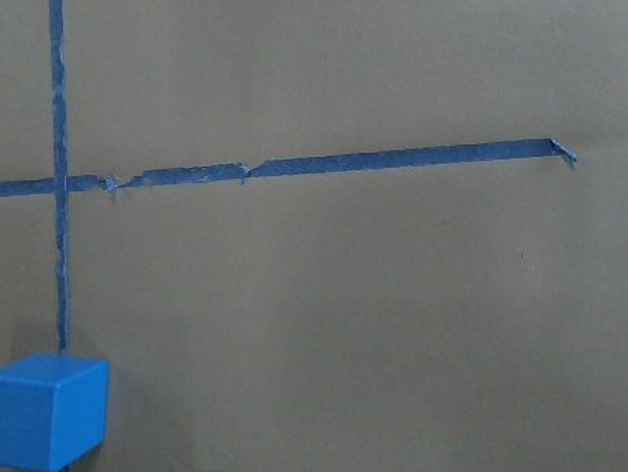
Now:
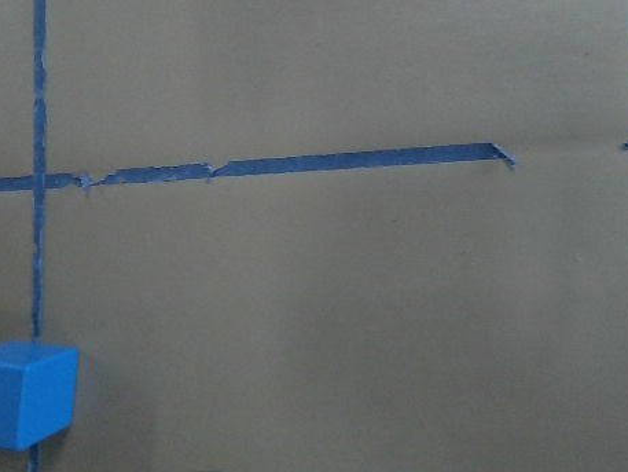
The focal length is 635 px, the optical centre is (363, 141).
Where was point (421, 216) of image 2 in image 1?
[474, 218]
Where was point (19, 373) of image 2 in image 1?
[50, 390]
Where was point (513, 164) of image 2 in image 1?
[574, 161]
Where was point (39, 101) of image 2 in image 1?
[57, 98]
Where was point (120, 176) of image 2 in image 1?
[147, 178]
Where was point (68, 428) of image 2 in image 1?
[99, 447]
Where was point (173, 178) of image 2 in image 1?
[205, 179]
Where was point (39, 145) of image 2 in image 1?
[59, 146]
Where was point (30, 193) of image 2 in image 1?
[52, 196]
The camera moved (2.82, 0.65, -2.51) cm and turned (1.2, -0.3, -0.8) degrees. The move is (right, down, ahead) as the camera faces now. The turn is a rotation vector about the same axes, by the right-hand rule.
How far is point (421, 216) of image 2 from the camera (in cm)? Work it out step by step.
In image 1: (474, 218)
Lens distortion: small
Corrected for the turn = (474, 218) rotated by (-1.2, 0.3, 0.8) degrees = (477, 233)
Disparity in x = 477 − 421 = 56 px
Pixels from centre = 477 − 363 = 114 px
Depth = (focal length × move right − pixels from centre × move ahead) / disparity = (635 × 2.82 − 114 × (-2.51)) / 56 = (1790.7 − (-286.14)) / 56 = 2076.84 / 56 = 37.1 cm
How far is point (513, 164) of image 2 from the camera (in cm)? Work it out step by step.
In image 1: (574, 161)
Lens distortion: small
Corrected for the turn = (574, 161) rotated by (-1.2, 0.3, 0.8) degrees = (578, 177)
Disparity in x = 578 − 513 = 65 px
Pixels from centre = 578 − 363 = 215 px
Depth = (focal length × move right − pixels from centre × move ahead) / disparity = (635 × 2.82 − 215 × (-2.51)) / 65 = (1790.7 − (-539.65)) / 65 = 2330.35 / 65 = 35.9 cm
